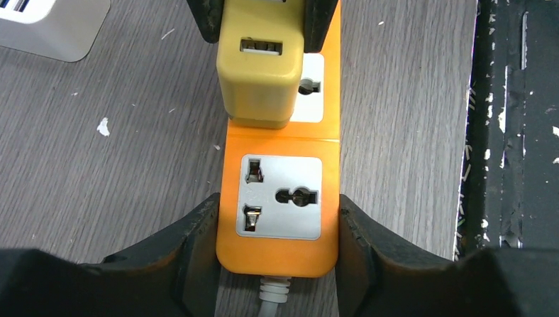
[request] camera to pixel x=451, y=165 distance pls
Reply in plain English.
[reply] The camera is 15.9 cm from pixel x=451, y=165.
[request] Which has the lower depth value, pixel x=35, y=12 or pixel x=316, y=160? Reply in plain English.
[reply] The nearer one is pixel x=316, y=160.
[request] If you stretched a string from pixel x=316, y=160 straight to pixel x=251, y=45, how long would it be? Reply in plain English.
[reply] Best guess: 5.0 cm.
[request] How much distance lies between pixel x=35, y=12 and pixel x=57, y=212, point to point? Reply in plain English.
[reply] Looks like 9.7 cm.
[request] hey which is further back, pixel x=57, y=212 or pixel x=323, y=13
Reply in plain English.
[reply] Pixel x=57, y=212 lies farther out.
[request] I want to know how far pixel x=465, y=175 is from the camera. Reply in plain English.
[reply] 15.9 cm or so.
